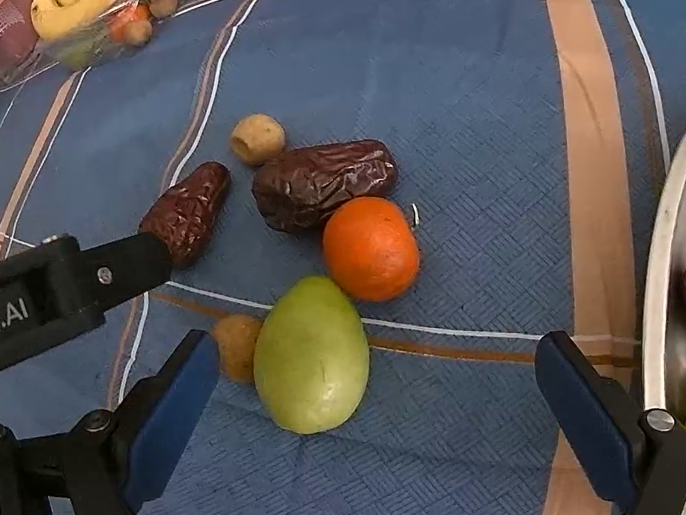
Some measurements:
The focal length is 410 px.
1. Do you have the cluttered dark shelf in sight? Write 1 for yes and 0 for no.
0
2. How far back from the lens is the smaller date? Tell me briefly.
The depth is 0.162 meters.
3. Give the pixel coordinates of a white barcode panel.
I can't answer that: there isn't a white barcode panel in the photo.
4. Find a green fruit and give the pixel.
(311, 355)
